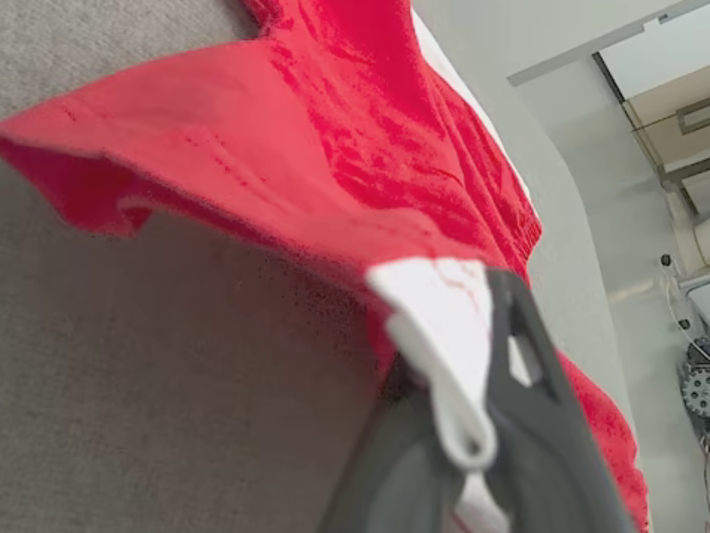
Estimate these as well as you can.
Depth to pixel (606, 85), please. 10.7 feet
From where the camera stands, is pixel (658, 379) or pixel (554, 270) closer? pixel (554, 270)
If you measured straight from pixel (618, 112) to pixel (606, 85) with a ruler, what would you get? 0.5 feet
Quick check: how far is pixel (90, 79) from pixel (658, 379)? 8.2 feet
